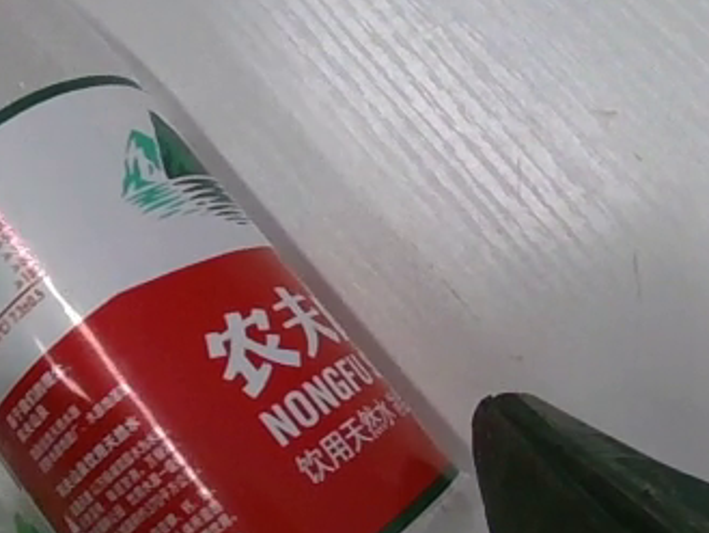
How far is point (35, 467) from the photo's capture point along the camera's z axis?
14.0 centimetres

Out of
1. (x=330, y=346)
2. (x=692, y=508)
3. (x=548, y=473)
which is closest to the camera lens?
(x=692, y=508)

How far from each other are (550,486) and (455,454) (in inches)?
2.70

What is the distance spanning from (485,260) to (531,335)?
17 millimetres

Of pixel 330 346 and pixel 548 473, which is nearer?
pixel 548 473

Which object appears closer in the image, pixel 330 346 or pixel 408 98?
pixel 330 346

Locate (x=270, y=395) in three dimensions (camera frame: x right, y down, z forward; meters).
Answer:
(-0.013, 0.019, 0.139)

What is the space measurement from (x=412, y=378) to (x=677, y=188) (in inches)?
2.40

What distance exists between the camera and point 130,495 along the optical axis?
134 millimetres

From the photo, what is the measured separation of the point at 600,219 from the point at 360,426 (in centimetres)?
7.0

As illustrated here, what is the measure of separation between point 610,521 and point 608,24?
0.112m

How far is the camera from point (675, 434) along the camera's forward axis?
0.181 m

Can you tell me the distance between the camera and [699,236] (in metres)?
0.182

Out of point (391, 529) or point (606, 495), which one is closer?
point (606, 495)

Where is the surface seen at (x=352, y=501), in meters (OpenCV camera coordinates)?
(-0.001, 0.034, 0.136)

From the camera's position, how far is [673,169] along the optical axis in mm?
183

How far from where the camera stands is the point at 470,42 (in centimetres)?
19.2

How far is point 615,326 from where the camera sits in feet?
0.603

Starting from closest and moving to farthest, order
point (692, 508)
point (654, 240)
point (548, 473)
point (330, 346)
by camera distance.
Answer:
point (692, 508), point (548, 473), point (330, 346), point (654, 240)

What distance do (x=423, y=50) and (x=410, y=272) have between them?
0.148ft

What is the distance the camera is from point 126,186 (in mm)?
147

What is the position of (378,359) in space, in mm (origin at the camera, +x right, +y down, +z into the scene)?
(4, 19, 193)

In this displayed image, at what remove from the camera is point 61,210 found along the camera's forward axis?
14.2 cm
